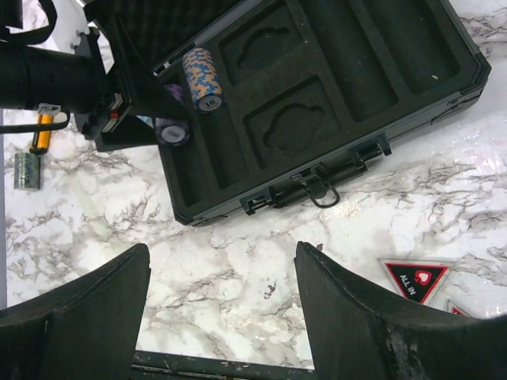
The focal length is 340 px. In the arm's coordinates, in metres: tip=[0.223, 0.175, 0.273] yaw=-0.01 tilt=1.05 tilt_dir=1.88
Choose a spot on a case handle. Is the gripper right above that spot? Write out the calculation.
Case handle: pixel (320, 191)
Where the gripper would land: (345, 244)
Offset right in the picture: about -0.014 m
Offset up in the picture: about 0.055 m
Picture right, in the arm's axes = (cos(yaw), sin(yaw)) = (cos(-0.01), sin(-0.01)) = (1.000, -0.010)
Picture up, in the arm's axes = (-sin(yaw), cos(yaw)) = (0.010, 1.000)
Move = offset right * picture right + offset up * picture up = -0.014 * (1.000, -0.010) + 0.055 * (0.010, 1.000) = (-0.013, 0.055) m
Target = tip + move = (0.223, 0.175) + (-0.013, 0.055) = (0.210, 0.230) m
Length of the move = sqrt((-0.013)^2 + 0.055^2) = 0.057 m
Lined up (within 0.02 m)? 0.057 >= 0.02, so no
